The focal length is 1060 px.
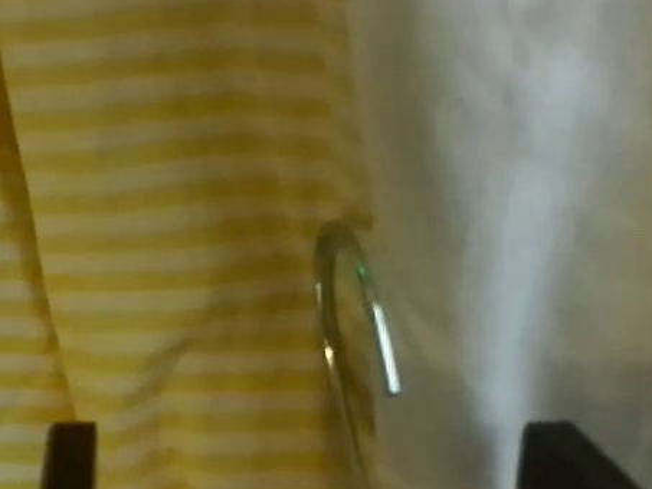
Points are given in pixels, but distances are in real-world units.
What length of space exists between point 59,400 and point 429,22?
0.370 ft

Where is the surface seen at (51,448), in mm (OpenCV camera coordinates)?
(-38, 29, 143)

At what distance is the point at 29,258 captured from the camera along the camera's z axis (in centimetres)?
20.8

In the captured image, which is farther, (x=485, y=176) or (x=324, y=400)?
(x=324, y=400)

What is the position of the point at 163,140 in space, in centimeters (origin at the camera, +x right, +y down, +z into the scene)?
(-3.0, -1.9, 19.3)

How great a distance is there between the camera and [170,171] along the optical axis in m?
0.19

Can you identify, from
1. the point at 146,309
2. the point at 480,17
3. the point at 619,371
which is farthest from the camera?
the point at 146,309

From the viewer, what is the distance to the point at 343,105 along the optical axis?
18.2 cm

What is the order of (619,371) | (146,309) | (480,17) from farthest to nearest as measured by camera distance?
(146,309)
(619,371)
(480,17)

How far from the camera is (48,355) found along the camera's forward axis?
0.21 m

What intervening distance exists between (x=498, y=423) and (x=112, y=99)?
8.7cm

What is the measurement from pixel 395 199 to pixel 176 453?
7.4 cm

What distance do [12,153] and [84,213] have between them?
23mm

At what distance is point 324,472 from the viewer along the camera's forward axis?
206mm

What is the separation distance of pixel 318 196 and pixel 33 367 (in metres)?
0.07

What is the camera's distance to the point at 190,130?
19.2cm

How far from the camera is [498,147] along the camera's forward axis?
15.6 cm

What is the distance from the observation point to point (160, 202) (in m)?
0.20

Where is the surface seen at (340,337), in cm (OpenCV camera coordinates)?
(0.2, 1.8, 20.3)

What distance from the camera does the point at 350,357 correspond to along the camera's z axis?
20.2 cm

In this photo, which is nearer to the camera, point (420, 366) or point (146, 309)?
point (420, 366)

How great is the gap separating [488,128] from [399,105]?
12 millimetres

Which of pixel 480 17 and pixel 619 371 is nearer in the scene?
pixel 480 17
